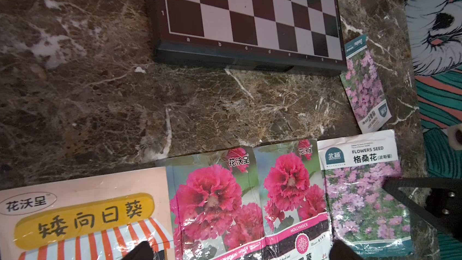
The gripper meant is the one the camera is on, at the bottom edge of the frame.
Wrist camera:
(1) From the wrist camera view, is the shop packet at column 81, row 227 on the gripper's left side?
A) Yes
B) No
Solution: A
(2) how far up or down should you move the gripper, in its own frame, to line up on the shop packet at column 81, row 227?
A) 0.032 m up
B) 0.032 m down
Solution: B
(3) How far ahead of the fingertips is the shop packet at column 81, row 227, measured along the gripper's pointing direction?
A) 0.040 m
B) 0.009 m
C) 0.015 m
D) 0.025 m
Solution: A
